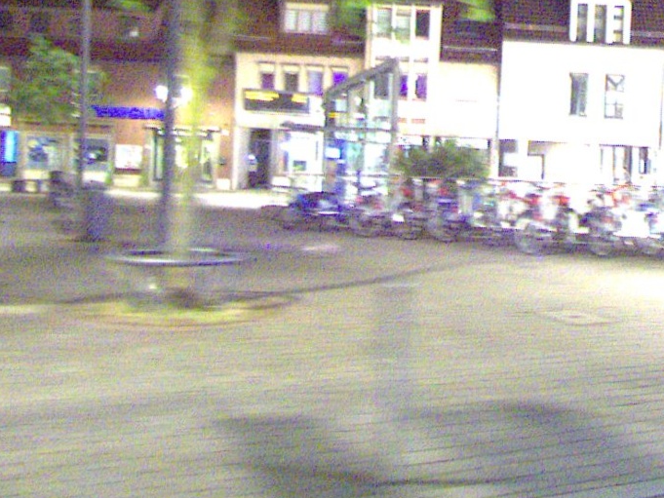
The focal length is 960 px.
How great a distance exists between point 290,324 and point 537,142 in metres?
40.5

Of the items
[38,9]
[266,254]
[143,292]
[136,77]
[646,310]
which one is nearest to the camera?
[646,310]

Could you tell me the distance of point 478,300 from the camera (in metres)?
9.50

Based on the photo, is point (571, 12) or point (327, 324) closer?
point (327, 324)

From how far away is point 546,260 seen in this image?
13.1m

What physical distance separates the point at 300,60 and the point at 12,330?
38.8m

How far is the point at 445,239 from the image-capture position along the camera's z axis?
53.1ft

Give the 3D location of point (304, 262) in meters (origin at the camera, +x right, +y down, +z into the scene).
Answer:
(-0.31, 0.17, 12.80)

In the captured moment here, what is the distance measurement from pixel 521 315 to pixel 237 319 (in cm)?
248

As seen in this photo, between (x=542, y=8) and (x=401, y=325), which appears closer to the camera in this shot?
(x=401, y=325)

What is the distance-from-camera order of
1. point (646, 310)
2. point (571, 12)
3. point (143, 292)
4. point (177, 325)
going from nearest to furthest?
point (177, 325) < point (646, 310) < point (143, 292) < point (571, 12)

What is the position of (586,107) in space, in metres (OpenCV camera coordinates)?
(11.82, -6.29, 43.28)

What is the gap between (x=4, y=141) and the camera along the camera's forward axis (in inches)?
1966

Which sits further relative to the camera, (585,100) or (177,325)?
(585,100)

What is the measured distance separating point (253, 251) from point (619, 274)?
17.3ft

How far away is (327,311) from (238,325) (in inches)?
36.7

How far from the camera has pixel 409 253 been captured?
14.0 metres

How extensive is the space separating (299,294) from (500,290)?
86.5 inches

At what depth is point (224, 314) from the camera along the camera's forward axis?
8.59 m

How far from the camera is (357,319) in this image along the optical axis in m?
8.36

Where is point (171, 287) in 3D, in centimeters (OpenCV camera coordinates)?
(-142, 33, 929)

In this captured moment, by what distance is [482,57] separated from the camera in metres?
44.4

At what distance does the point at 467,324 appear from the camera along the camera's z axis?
27.2 feet
